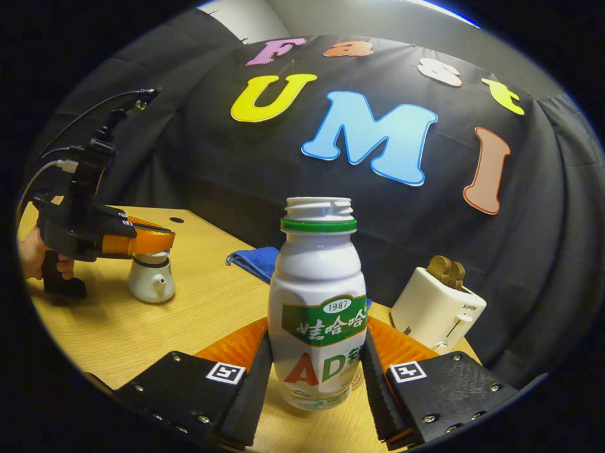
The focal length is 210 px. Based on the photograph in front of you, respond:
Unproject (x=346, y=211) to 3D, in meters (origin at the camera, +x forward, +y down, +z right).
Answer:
(0.090, -0.008, 0.020)

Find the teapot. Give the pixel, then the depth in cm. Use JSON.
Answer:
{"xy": [150, 277], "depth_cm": 21.5}

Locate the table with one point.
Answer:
(119, 327)

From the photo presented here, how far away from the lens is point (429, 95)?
0.409 meters

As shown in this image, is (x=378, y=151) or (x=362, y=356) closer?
(x=362, y=356)

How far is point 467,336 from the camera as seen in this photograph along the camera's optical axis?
0.369m

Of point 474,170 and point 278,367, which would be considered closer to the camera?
point 278,367

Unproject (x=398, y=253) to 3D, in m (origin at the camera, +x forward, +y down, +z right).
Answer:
(0.484, 0.082, 0.254)

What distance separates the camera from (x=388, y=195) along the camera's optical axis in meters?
0.482

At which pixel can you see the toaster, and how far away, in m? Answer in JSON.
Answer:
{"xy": [437, 308], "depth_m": 0.254}

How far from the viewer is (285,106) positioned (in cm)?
57.4

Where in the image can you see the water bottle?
(317, 308)

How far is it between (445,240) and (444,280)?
0.600ft

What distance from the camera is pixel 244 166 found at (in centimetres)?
64.5

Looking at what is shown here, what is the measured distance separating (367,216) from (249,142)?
487 mm

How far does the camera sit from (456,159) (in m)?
0.403

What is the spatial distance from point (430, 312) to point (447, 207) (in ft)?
1.062

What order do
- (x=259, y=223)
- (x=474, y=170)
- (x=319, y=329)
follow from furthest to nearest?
1. (x=259, y=223)
2. (x=474, y=170)
3. (x=319, y=329)

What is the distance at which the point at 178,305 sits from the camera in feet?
0.851

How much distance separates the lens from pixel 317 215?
0.282ft

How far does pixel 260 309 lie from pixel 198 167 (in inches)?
26.76
